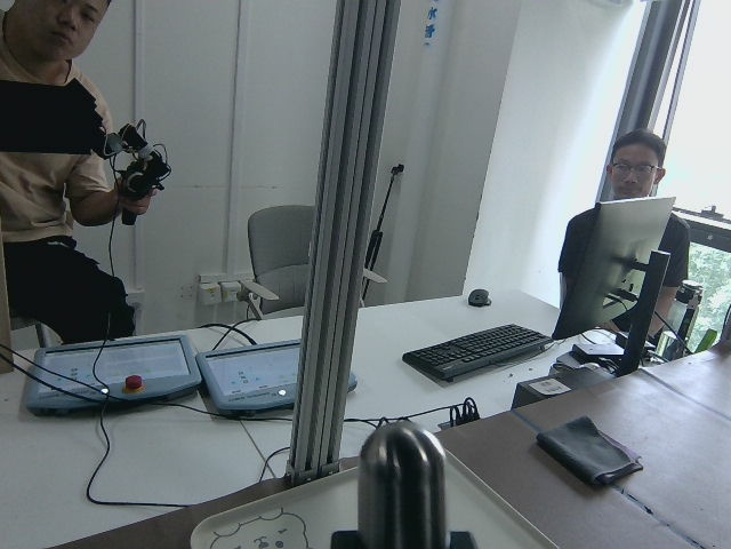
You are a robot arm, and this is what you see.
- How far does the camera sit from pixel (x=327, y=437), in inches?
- about 27.5 inches
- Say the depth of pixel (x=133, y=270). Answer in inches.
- about 95.2 inches
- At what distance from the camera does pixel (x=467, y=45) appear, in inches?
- about 95.3 inches
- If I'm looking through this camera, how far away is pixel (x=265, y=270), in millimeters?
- about 2159 millimeters
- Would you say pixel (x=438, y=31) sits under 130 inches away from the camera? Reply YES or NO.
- YES
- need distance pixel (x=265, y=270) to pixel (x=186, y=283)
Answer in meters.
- about 0.621 meters
